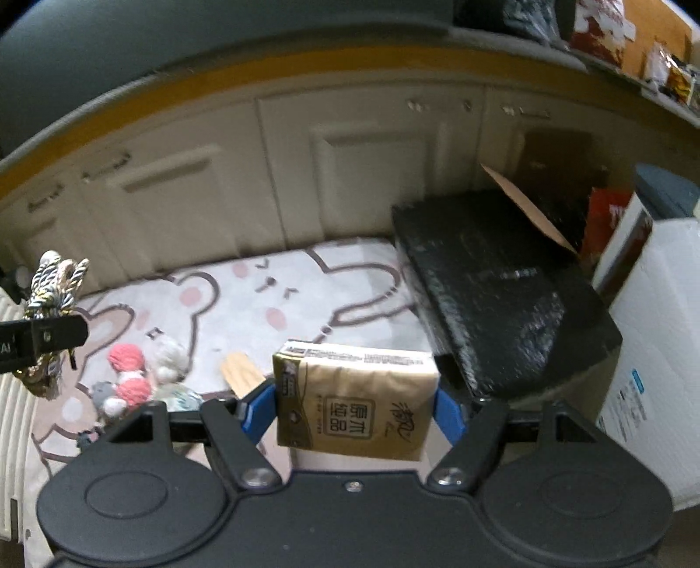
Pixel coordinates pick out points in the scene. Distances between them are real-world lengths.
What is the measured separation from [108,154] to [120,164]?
2.9 cm

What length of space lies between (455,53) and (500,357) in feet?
1.406

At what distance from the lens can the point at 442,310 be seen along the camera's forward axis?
0.391 metres

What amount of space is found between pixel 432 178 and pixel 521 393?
39.8cm

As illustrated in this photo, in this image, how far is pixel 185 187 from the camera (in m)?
0.456

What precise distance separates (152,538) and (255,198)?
0.537 meters

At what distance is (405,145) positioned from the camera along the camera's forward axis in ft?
1.592

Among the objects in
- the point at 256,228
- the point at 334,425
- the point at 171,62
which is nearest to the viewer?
the point at 334,425

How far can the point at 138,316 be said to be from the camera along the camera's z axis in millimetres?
453

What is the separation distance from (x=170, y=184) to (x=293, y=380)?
483mm

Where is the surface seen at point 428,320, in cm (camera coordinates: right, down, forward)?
(9.6, 2.4, 43.0)

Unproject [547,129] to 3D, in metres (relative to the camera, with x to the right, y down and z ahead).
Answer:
(0.363, -0.331, 0.476)

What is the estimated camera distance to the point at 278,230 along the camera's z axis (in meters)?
0.569

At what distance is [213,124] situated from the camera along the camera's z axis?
0.384m

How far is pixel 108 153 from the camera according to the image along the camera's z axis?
0.346 meters

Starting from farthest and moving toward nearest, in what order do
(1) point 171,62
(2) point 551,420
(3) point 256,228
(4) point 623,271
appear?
(3) point 256,228
(4) point 623,271
(1) point 171,62
(2) point 551,420

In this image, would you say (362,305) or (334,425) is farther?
(362,305)

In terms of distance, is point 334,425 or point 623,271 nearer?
point 334,425

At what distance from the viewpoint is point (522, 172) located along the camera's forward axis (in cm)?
55.0

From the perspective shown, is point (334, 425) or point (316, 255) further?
point (316, 255)

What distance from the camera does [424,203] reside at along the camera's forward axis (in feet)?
1.764

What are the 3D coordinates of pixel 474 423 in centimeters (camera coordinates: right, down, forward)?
(3.1, 3.2, 7.7)

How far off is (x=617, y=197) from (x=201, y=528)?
23.47 inches
